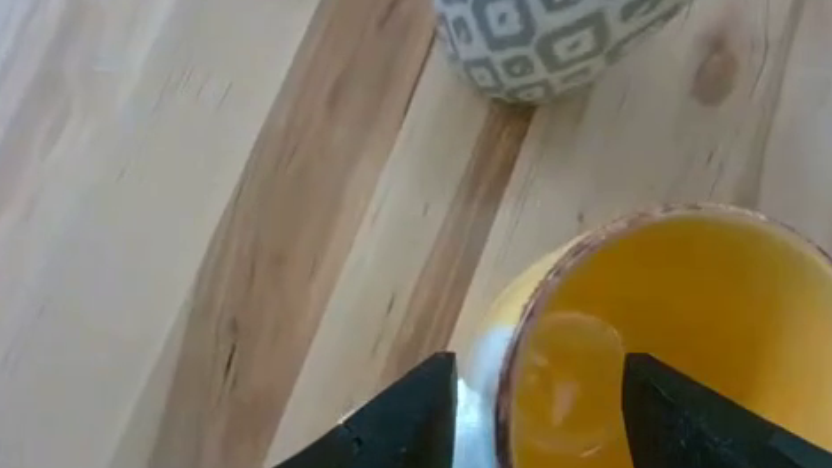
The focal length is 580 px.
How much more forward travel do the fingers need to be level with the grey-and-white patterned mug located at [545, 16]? 60 millimeters.
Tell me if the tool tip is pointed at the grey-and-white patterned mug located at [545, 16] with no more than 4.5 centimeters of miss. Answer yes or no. No.
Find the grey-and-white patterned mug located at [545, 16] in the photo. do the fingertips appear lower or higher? Lower.
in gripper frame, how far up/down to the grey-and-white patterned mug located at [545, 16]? Up by 68 millimeters.
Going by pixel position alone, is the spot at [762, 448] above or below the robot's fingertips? Below.
